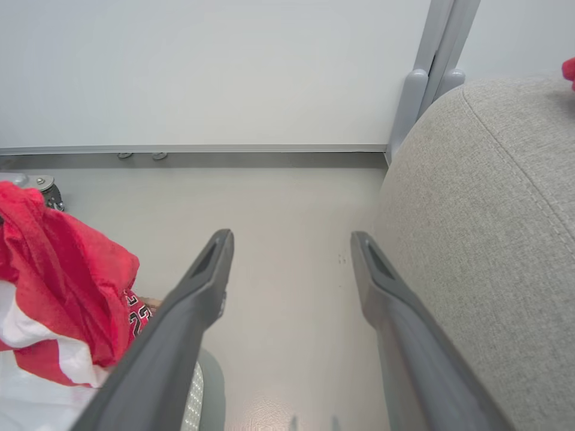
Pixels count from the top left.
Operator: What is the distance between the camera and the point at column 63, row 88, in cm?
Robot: 56.0 cm.
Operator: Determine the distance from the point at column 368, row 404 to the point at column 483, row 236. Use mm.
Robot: 301 mm.
